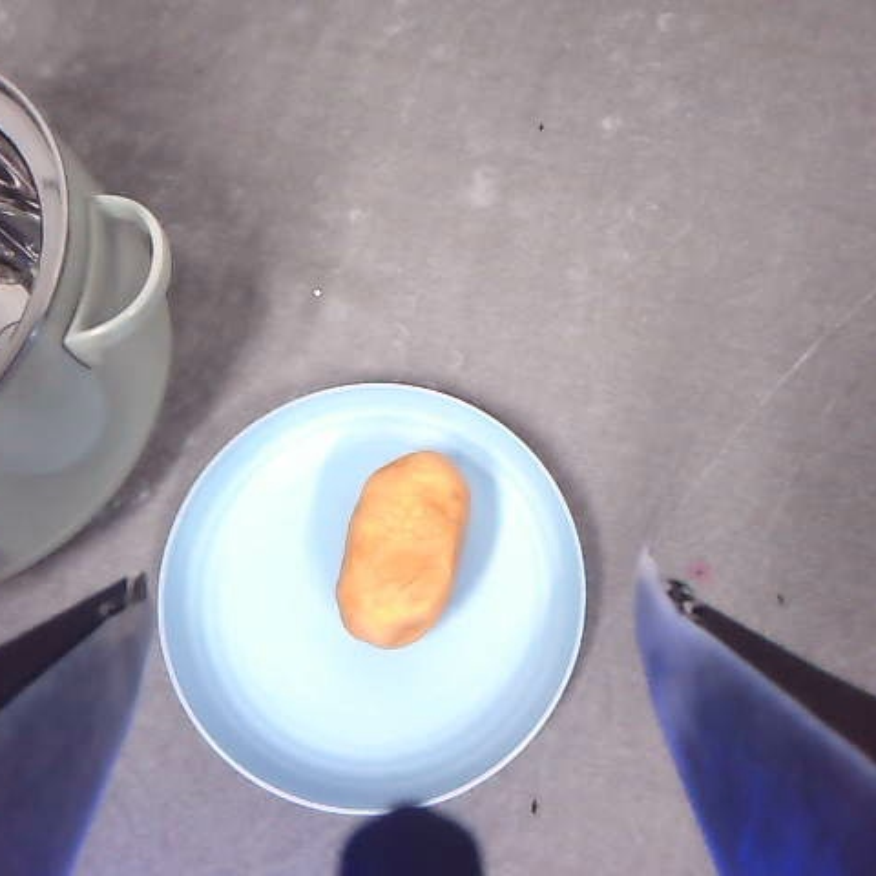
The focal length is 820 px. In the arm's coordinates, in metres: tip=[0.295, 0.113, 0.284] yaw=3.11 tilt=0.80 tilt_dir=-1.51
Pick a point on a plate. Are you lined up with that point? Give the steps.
Plate: pixel (344, 725)
Spot straight below the gripper: (441, 730)
Gap right in the picture ≈ -0.045 m
Gap up in the picture ≈ 0.002 m
Picture right, in the arm's axes = (cos(yaw), sin(yaw)) = (cos(3.11), sin(3.11)) = (-1.000, 0.032)
Picture up, in the arm's axes = (-sin(yaw), cos(yaw)) = (-0.032, -1.000)
Move = gap right · picture right + gap up · picture up = -0.045 · (-1.000, 0.032) + 0.002 · (-0.032, -1.000) = (0.045, -0.003) m
New position = tip + move = (0.295, 0.113) + (0.045, -0.003) = (0.340, 0.110) m
Length of the move = √(0.045² + (-0.003)²) = 0.045 m
Lined up (within 0.02 m)? 0.045 ≥ 0.02, so no
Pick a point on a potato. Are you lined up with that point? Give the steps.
Potato: pixel (406, 533)
Spot straight below the gripper: (441, 730)
Gap right in the picture ≈ -0.012 m
Gap up in the picture ≈ 0.076 m
Picture right, in the arm's axes = (cos(yaw), sin(yaw)) = (cos(3.11), sin(3.11)) = (-1.000, 0.032)
Picture up, in the arm's axes = (-sin(yaw), cos(yaw)) = (-0.032, -1.000)
Move = gap right · picture right + gap up · picture up = -0.012 · (-1.000, 0.032) + 0.076 · (-0.032, -1.000) = (0.010, -0.076) m
New position = tip + move = (0.295, 0.113) + (0.010, -0.076) = (0.305, 0.037) m
Length of the move = √(0.010² + (-0.076)²) = 0.077 m
Lined up (within 0.02 m)? 0.077 ≥ 0.02, so no
